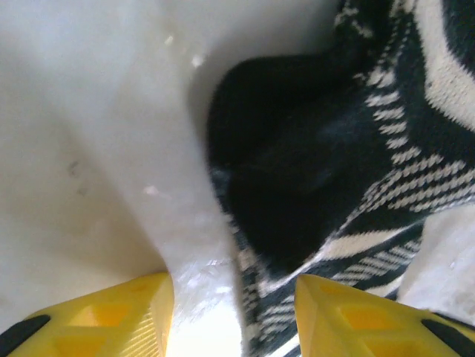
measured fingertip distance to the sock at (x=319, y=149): 5.1 centimeters
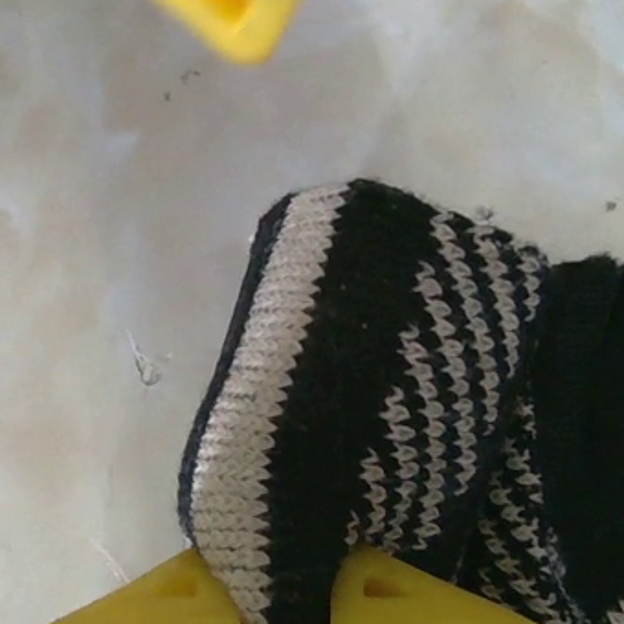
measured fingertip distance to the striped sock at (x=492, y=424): 3.7 centimeters
